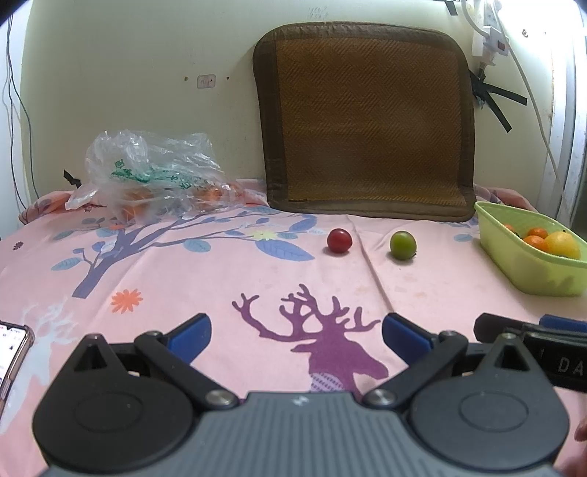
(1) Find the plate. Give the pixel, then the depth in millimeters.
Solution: Not in this picture
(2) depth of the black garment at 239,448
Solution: Not visible
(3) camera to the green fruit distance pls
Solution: Roughly 267 mm
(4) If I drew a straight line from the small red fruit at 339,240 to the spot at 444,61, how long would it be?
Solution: Roughly 391 mm
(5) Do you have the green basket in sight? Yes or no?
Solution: Yes
